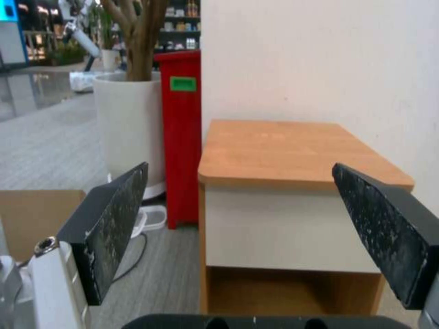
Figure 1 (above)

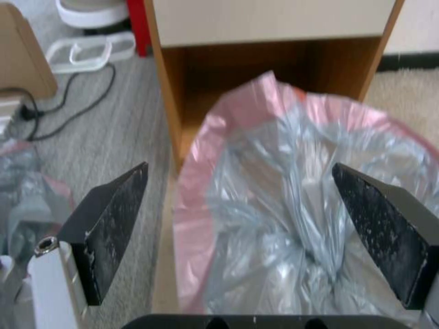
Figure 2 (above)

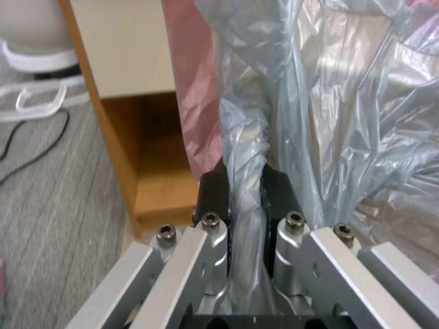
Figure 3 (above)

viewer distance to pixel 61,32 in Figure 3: 32 in
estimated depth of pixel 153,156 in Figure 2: 24 in
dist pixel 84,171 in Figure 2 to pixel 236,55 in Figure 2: 20 in
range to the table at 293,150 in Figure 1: 20 in
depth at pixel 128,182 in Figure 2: 4 in
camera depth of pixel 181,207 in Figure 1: 40 in
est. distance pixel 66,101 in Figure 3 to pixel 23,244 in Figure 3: 18 in
